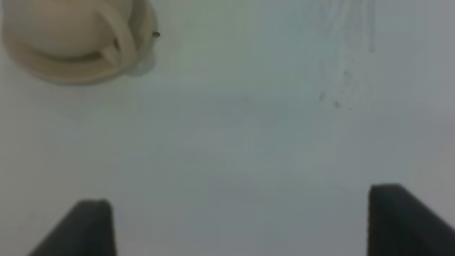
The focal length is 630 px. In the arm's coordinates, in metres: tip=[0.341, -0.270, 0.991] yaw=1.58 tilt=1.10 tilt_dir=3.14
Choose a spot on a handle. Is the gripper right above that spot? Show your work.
Handle: pixel (110, 16)
Going straight down, the gripper lands: below the image
Gap right in the image ~ -0.054 m
Gap up in the image ~ 0.234 m
Image right, in the arm's axes = (cos(yaw), sin(yaw)) = (cos(1.58), sin(1.58)) = (-0.009, 1.000)
Image up, in the arm's axes = (-sin(yaw), cos(yaw)) = (-1.000, -0.009)
Move = gap right * image right + gap up * image up = -0.054 * (-0.009, 1.000) + 0.234 * (-1.000, -0.009) = (-0.234, -0.056) m
Target = tip + move = (0.341, -0.270) + (-0.234, -0.056) = (0.107, -0.326) m
Distance to move = sqrt((-0.234)**2 + (-0.056)**2) = 0.241 m
Lined up (within 0.02 m)? 0.241 >= 0.02, so no
